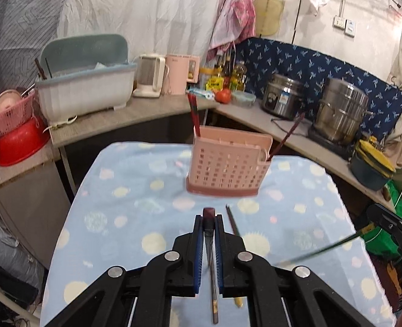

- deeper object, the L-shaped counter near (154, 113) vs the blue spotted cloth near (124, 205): The L-shaped counter.
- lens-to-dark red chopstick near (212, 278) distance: 10.6 inches.
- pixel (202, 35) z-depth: 42.8 inches.
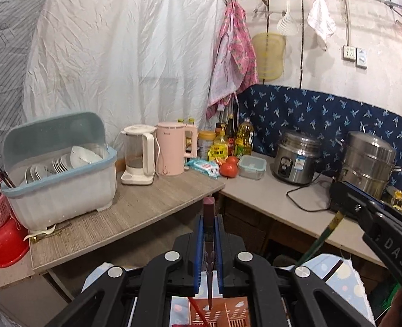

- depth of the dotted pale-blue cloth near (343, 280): 13.1 inches.
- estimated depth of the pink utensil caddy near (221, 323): 9.7 inches.
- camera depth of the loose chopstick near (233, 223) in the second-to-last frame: 14.8 inches.
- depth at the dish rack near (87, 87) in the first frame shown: 20.4 inches.
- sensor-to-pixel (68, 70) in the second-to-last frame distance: 23.3 inches.
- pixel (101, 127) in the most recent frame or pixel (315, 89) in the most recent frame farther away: Pixel (315, 89) in the most recent frame.
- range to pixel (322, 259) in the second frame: 16.8 inches.
